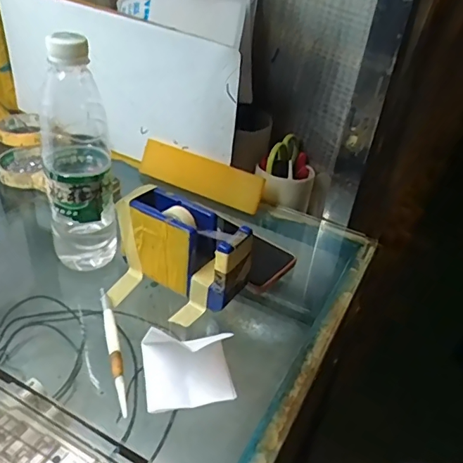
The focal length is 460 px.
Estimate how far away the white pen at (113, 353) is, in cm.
39.6
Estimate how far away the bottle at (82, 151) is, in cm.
44.0
